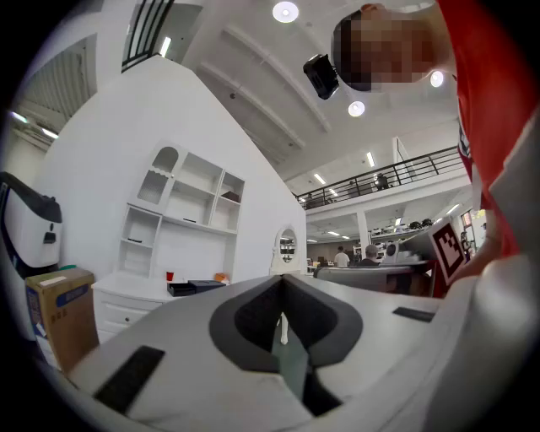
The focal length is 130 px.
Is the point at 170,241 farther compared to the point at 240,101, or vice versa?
the point at 240,101

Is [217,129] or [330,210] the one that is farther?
[330,210]

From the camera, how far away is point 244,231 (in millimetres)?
1474

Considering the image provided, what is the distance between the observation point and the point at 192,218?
3.616 ft

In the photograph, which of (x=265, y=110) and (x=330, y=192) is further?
(x=330, y=192)

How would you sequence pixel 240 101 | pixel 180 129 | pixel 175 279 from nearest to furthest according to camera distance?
pixel 175 279, pixel 180 129, pixel 240 101

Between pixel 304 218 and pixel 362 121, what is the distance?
4231 millimetres

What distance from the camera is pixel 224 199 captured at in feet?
3.76

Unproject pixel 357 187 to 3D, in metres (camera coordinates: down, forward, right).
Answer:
(-0.881, 3.452, 2.616)

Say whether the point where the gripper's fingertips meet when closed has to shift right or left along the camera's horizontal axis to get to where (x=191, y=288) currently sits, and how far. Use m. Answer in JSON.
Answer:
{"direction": "left", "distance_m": 0.493}

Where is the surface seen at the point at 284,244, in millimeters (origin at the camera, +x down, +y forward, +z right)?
(432, 1925, 192)

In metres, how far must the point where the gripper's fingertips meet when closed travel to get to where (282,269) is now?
1.77

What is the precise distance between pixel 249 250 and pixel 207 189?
83.6cm

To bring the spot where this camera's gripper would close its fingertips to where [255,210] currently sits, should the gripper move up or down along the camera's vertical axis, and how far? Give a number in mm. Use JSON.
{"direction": "up", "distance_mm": 129}

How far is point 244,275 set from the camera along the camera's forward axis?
4.435 ft

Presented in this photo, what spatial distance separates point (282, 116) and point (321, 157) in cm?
213.2

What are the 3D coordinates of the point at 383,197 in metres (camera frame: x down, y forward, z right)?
(-0.490, 2.732, 2.948)

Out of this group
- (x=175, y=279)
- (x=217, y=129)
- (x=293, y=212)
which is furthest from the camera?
(x=293, y=212)

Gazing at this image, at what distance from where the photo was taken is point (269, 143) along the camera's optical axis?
15.544ft

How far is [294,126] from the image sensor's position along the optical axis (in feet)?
13.38

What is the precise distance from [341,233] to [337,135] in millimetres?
4033

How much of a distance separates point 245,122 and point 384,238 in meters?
5.79

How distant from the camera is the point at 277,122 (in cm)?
383.4

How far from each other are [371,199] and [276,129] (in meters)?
3.97

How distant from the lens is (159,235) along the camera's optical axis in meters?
0.86

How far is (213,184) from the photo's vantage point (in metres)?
1.25

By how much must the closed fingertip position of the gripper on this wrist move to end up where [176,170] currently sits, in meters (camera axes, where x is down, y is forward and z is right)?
(-0.415, 0.733, -0.767)
